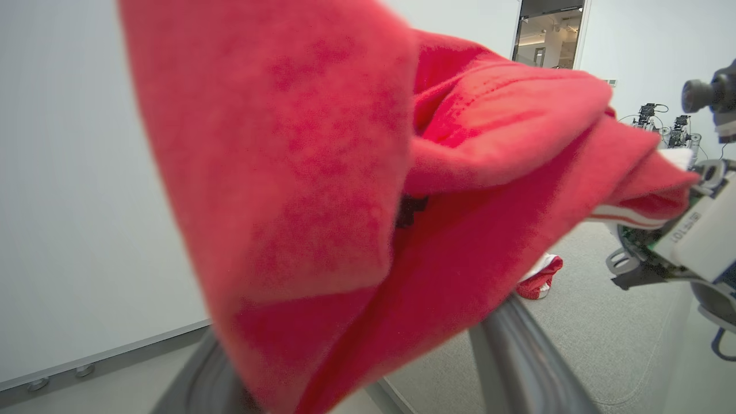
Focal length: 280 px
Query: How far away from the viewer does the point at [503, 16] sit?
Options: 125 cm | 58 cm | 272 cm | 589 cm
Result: 125 cm
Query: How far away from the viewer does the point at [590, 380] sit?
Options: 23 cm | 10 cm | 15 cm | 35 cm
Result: 35 cm
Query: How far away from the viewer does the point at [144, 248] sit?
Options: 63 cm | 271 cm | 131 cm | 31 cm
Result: 63 cm
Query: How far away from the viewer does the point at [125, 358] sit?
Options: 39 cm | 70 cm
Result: 70 cm
